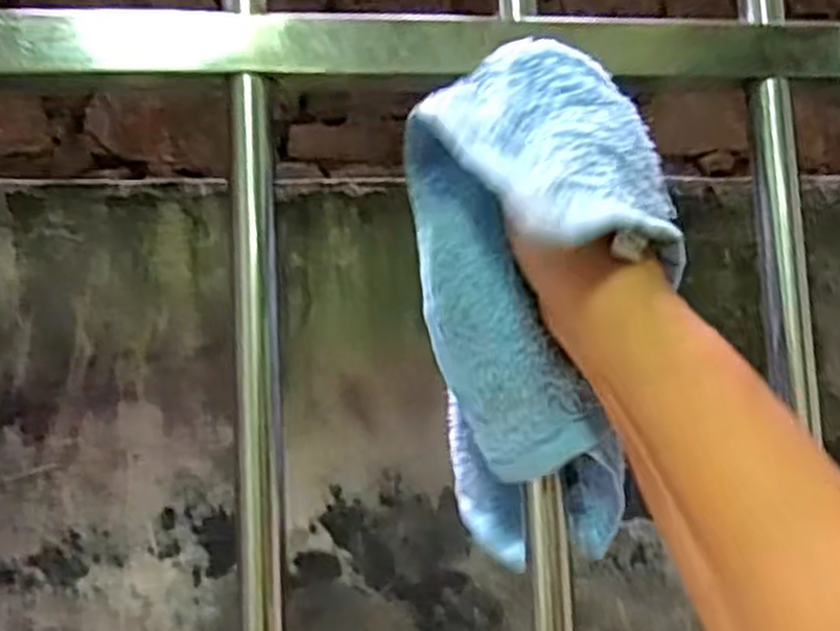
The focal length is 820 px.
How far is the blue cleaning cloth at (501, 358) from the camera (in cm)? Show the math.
Edges: (527, 36), (594, 560)
Physical size ≈ 19.2 cm
Size in pixels = sqrt((594 - 527)^2 + (560 - 36)^2) = 528 px
Distance from the camera = focal length * physical size / size in pixels = 820 * 19.2 / 528 = 29.8 cm
